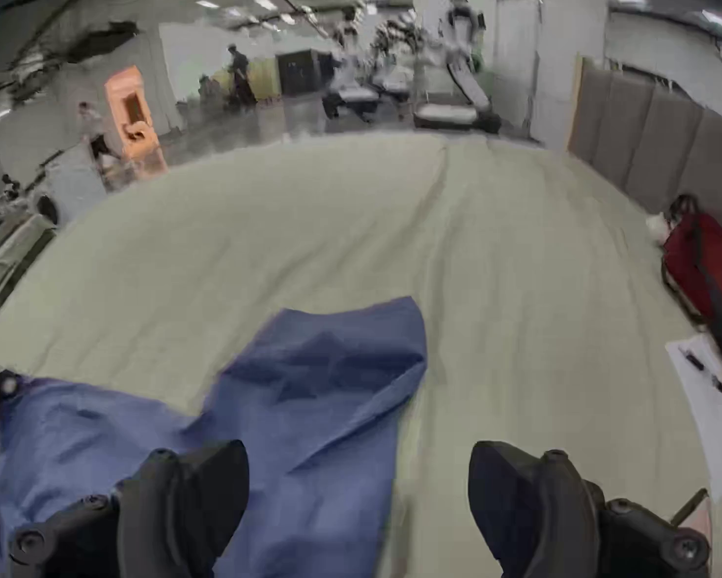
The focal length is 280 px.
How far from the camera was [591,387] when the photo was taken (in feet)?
0.580

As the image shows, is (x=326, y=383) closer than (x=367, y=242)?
Yes

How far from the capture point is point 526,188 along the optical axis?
0.447 metres

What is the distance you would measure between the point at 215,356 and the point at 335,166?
1.469 ft

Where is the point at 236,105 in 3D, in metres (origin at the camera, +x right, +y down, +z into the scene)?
(-2.749, -4.194, 5.052)

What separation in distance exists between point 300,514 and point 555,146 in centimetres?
303.9

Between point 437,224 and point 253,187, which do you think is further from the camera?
point 253,187

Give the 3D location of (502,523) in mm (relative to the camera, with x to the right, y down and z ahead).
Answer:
(44, 70, 57)

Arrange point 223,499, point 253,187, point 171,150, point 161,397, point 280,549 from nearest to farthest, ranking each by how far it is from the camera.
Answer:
1. point 223,499
2. point 280,549
3. point 161,397
4. point 253,187
5. point 171,150

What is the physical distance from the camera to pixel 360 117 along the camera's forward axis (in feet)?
9.946

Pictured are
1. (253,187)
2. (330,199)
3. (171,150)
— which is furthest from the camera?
(171,150)

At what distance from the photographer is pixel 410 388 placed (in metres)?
0.190

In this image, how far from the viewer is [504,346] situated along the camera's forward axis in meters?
0.215

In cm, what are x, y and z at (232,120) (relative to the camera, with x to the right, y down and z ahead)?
(-256.8, -351.4, 468.5)

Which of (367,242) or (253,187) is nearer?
(367,242)

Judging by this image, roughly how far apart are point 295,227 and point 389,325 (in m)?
0.214

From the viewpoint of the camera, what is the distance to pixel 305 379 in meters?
0.195

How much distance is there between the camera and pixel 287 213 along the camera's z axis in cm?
40.1

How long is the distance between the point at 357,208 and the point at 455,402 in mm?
297

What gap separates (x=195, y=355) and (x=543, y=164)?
80.3cm

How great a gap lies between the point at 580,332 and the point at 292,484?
0.941 ft

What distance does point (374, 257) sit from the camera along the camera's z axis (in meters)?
0.308

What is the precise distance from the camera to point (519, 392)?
7.25 inches
